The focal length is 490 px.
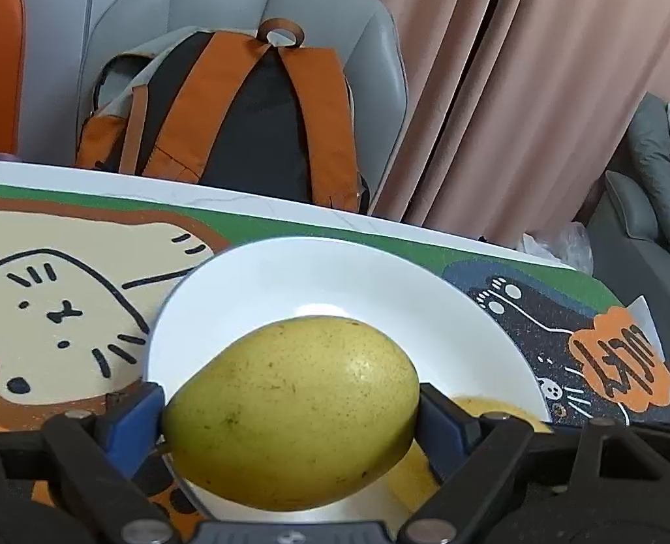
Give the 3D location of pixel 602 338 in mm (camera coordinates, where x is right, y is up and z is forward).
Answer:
(247, -60, 394)

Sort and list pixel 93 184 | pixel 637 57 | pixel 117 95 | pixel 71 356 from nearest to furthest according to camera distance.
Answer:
pixel 71 356 → pixel 93 184 → pixel 117 95 → pixel 637 57

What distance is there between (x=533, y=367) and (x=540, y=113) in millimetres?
1488

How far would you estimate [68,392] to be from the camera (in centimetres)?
20.1

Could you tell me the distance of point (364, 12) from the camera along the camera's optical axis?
653mm

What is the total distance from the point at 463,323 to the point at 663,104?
6.980ft

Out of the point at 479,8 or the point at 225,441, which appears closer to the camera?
the point at 225,441

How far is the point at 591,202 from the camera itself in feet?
6.350

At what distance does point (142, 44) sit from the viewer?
1.928 feet

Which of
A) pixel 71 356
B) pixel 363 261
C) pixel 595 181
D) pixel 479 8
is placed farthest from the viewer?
pixel 595 181

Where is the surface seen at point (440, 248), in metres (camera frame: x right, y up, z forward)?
(0.091, 0.020, 0.413)

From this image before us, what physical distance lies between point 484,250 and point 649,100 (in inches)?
75.14

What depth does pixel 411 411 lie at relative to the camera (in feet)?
0.430

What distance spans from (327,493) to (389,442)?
0.022 meters

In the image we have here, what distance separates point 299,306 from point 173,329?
3.37 inches

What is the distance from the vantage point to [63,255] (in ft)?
0.873

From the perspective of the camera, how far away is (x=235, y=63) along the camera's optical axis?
0.581m

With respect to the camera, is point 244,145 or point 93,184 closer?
point 93,184

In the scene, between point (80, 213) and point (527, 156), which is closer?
point (80, 213)

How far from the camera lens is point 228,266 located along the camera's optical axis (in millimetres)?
249

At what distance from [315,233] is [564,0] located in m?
1.448

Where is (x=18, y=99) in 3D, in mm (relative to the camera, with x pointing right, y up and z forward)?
(-531, 298, 659)

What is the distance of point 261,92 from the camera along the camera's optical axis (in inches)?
22.94
